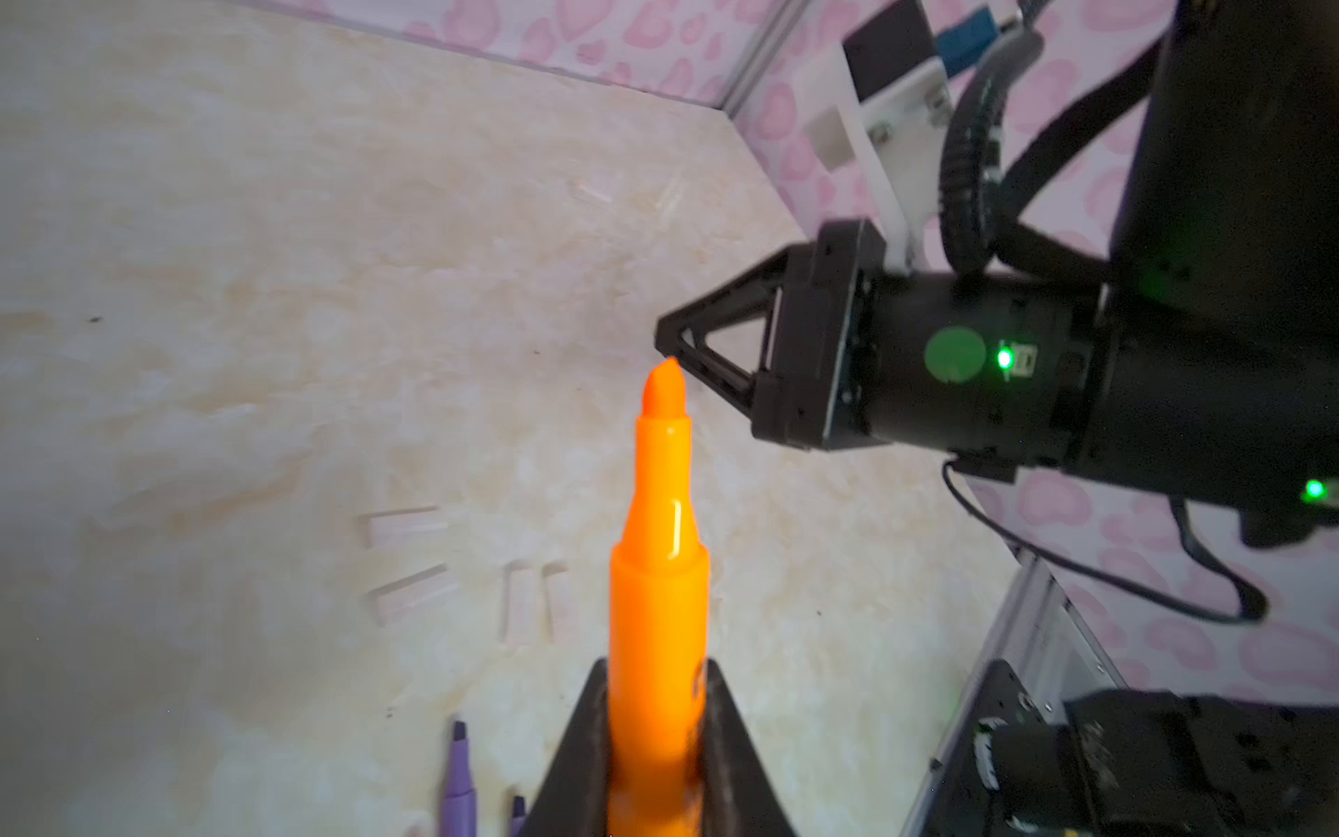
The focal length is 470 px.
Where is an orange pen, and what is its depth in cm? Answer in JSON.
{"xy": [639, 725], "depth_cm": 6.3}
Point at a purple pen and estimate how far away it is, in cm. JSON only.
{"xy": [462, 792], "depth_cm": 20.8}
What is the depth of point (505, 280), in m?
0.36
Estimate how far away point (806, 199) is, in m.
0.70
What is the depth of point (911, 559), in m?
0.46
